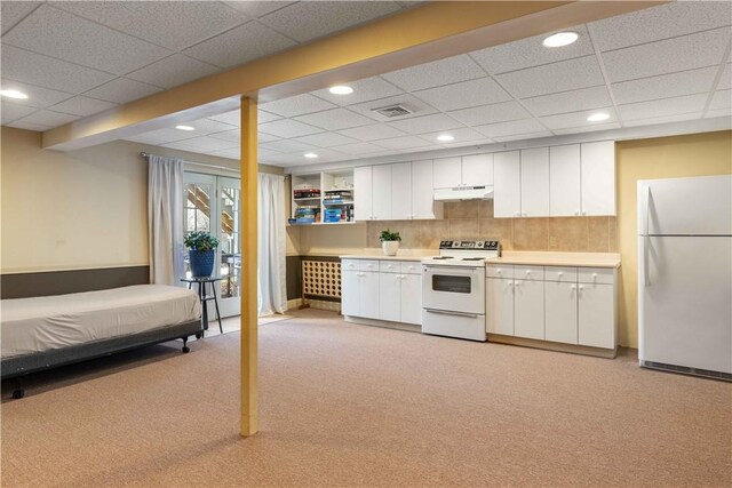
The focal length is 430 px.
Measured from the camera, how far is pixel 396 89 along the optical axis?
326cm

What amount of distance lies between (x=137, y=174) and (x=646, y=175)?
5787 millimetres

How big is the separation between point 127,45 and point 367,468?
9.01 ft

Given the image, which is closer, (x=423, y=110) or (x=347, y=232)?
(x=423, y=110)

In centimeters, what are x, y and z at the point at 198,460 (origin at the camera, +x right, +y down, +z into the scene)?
(-94, 121, 241)

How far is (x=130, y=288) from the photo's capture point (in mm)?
4832

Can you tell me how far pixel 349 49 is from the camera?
2338mm

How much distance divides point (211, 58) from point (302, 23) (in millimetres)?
777

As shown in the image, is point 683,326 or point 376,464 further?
point 683,326

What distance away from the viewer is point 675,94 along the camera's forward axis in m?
3.37

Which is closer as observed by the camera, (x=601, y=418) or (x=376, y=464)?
(x=376, y=464)

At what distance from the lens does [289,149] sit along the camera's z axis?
18.1 ft

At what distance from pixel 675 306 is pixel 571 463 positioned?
221 centimetres

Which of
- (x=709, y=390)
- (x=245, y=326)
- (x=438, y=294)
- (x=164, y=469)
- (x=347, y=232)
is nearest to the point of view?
(x=164, y=469)

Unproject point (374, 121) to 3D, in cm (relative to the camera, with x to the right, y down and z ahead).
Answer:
(8, -118, 414)

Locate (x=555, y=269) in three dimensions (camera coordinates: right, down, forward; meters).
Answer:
(1.98, 0.26, 4.50)

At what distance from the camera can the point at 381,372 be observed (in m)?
3.91

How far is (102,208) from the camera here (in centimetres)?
491

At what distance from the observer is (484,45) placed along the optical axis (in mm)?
2119

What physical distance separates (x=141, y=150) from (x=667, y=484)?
18.9 ft

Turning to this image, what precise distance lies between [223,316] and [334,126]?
3.40 meters

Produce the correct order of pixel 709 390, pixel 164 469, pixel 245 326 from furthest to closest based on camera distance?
pixel 709 390
pixel 245 326
pixel 164 469

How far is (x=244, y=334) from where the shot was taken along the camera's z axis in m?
2.79
